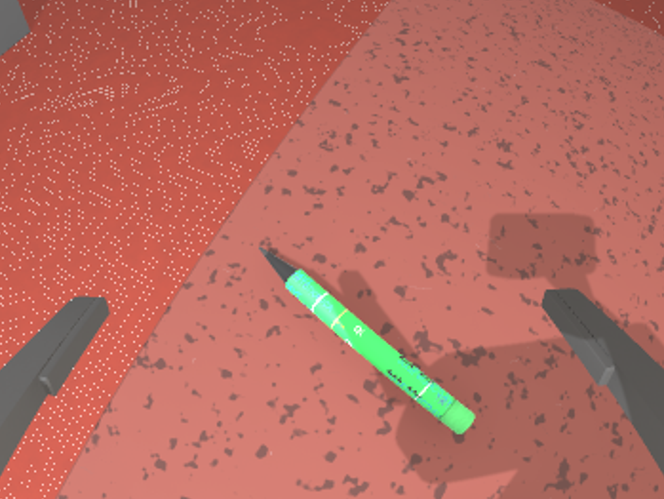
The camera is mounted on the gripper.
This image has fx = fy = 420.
If you measured straight from the marker located at (373, 347) to the spot at pixel (619, 145) with a ruler, what would you get? 28.1cm.
Measure how far the spot at pixel (581, 378) and the spot at pixel (82, 159) are from each other. 138.9cm.
Okay, the spot at pixel (581, 378) versus the spot at pixel (465, 498): which one's closer to the camera? The spot at pixel (465, 498).
Estimate depth: the marker located at (373, 347). 19.2cm.
What's the spatial distance between the spot at pixel (465, 498) and the spot at pixel (61, 90)? 177.7cm.
Can you measure the spot at pixel (160, 353) to the spot at pixel (415, 94)? 25.2cm.
